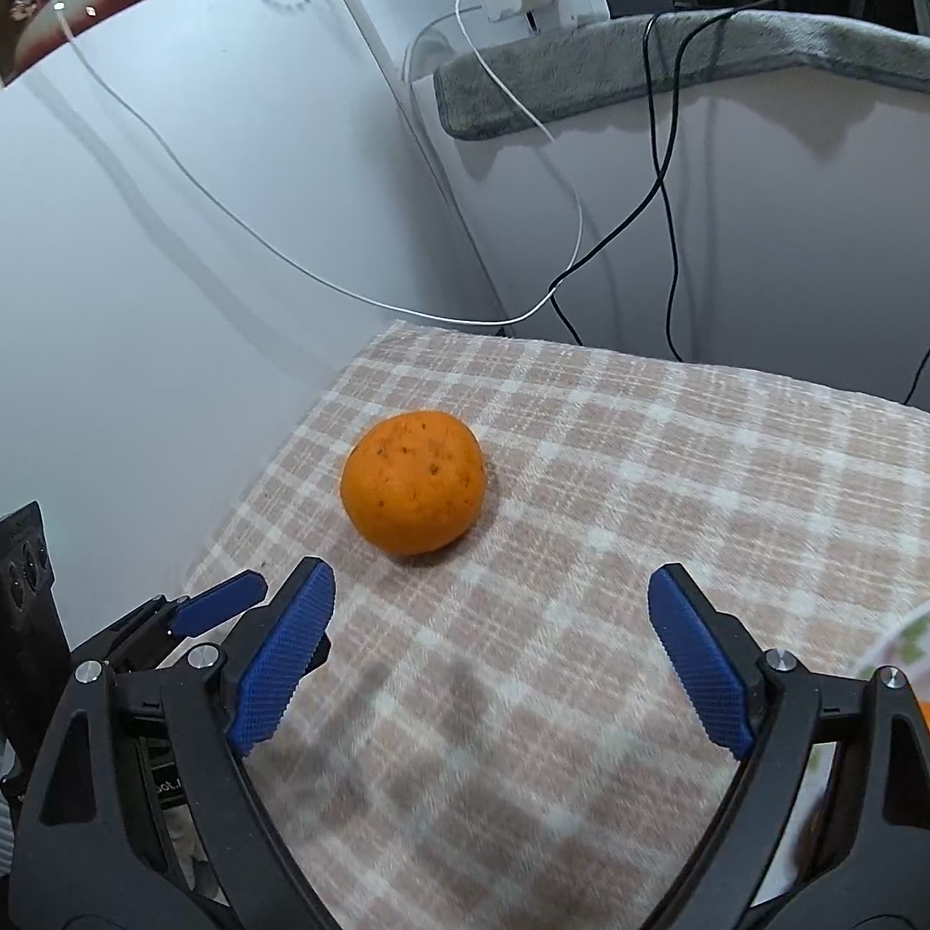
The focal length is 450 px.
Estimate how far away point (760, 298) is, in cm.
32.3
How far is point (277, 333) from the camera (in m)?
0.317
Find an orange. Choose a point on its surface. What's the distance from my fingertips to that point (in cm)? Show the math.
Where the fingertips would meet: pixel (492, 569), depth ≈ 12.9 cm
Orange: pixel (413, 476), depth ≈ 19.3 cm
Forward = object depth - fingertip depth = 19.3 - 12.9 = 6.4 cm
Right of the fingertips ≈ -3.4 cm
Down from the fingertips ≈ -2.3 cm
Straight-line distance = √(forward² + right² + down²) = √(6.4² + (-3.4)² + (-2.3)²) = 7.6 cm
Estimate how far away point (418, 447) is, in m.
0.199
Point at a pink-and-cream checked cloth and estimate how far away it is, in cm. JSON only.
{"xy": [494, 751], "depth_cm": 15.0}
